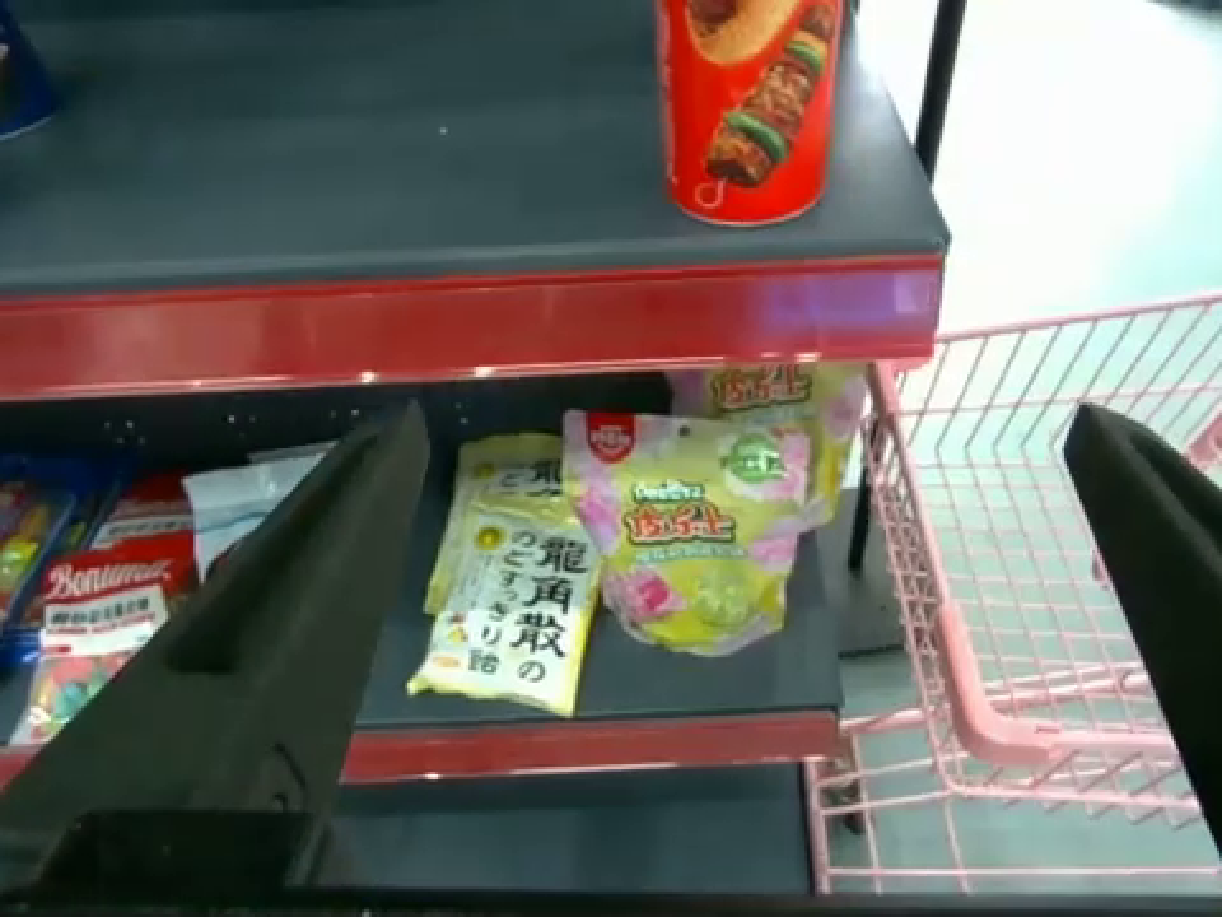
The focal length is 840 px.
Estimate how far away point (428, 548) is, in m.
0.739
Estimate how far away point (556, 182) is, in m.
0.357
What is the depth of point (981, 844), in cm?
103.1
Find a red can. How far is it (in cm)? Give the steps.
Location: (744, 103)
Opposite edges: (665, 113), (831, 113)
Size in the image = 831 − 665 = 166 px
Real size ≈ 6.0 cm
Distance = focal length × real size ÷ size in the image = 840 × 6.0 ÷ 166 = 30.4 cm
